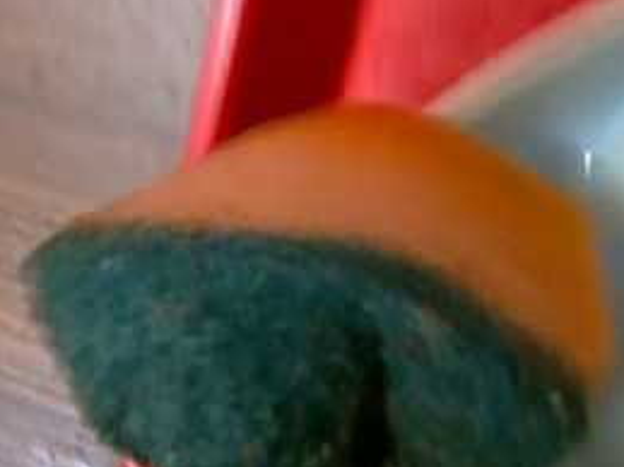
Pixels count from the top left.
what depth is the spot at (174, 376) at
Tell me briefly. -> The estimated depth of the spot at (174, 376) from the camera is 70 millimeters.
What distance is the spot at (345, 453) from the camera at? Tell me briefly. -> The spot at (345, 453) lies at roughly 69 millimeters from the camera.
What is the depth value of the spot at (61, 6)? Tell me briefly. -> From the lens, the spot at (61, 6) is about 123 millimeters away.
Need depth of the spot at (581, 256) from the camera. Tell me briefly. -> The estimated depth of the spot at (581, 256) from the camera is 94 millimeters.
How far away from the viewer does the spot at (333, 39) sit? Tell me briefly. -> Measured from the camera, the spot at (333, 39) is 106 millimeters away.
In this image, is the spot at (586, 198) over 230 millimeters away from the camera? Reply YES or NO. -> NO
How far back from the lens is the spot at (514, 191)? Tell me briefly. -> The z-distance from the camera to the spot at (514, 191) is 90 millimeters.
how far is it the spot at (514, 191) to the spot at (174, 376)
Tell me briefly. -> Measured in 3D, the distance from the spot at (514, 191) to the spot at (174, 376) is 44 millimeters.
